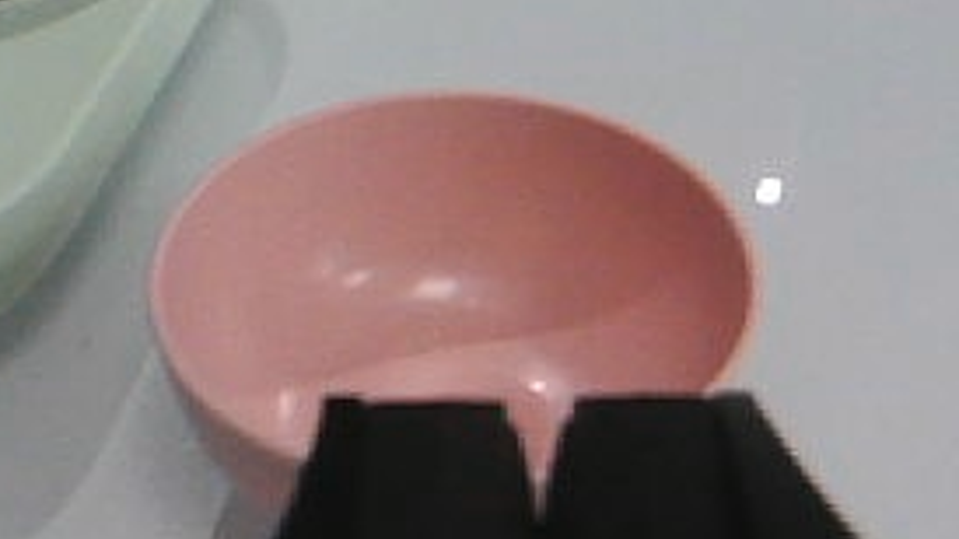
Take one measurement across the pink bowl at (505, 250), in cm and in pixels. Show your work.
Actual span ≈ 13.2 cm
Edges: (156, 318), (752, 262)
Span in the image = √((752 − 156)² + (318 − 262)²) = 599 px
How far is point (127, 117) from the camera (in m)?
0.463
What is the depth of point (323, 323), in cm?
42.9
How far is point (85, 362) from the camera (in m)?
0.435
